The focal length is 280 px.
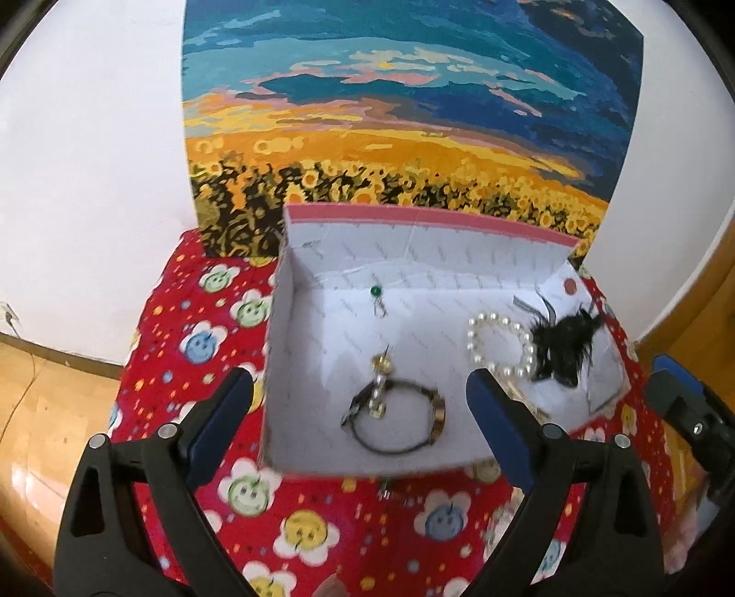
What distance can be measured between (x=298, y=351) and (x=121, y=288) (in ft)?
1.33

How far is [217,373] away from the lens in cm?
19.3

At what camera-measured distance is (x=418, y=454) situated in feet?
0.55

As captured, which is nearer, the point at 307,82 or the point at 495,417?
the point at 495,417

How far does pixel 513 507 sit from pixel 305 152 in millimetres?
328

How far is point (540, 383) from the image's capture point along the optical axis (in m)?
0.20

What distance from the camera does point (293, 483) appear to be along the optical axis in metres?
0.15

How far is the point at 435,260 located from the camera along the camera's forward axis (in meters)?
0.25

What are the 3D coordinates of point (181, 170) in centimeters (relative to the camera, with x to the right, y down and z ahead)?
(-20.2, -14.1, 25.5)

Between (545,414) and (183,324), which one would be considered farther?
(183,324)

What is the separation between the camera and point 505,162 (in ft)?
0.76

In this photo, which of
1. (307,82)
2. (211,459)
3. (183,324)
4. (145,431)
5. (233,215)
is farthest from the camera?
(233,215)

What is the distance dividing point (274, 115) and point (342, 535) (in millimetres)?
309

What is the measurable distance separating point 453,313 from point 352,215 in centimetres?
13.1

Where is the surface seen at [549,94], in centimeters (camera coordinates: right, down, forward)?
(18.6, -19.5, 17.7)

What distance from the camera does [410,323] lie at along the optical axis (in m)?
0.24

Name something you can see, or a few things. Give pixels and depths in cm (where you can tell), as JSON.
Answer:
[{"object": "black feather hairpiece", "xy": [563, 342], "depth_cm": 18.6}, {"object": "green pin", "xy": [377, 292], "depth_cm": 25.7}, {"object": "sunflower painting", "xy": [404, 115], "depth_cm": 20.1}, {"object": "pearl bracelet", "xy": [499, 345]}, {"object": "wristwatch", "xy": [400, 420], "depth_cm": 18.2}, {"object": "red flower-print cloth", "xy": [193, 340], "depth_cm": 20.7}]

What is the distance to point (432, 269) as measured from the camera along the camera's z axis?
0.26 m
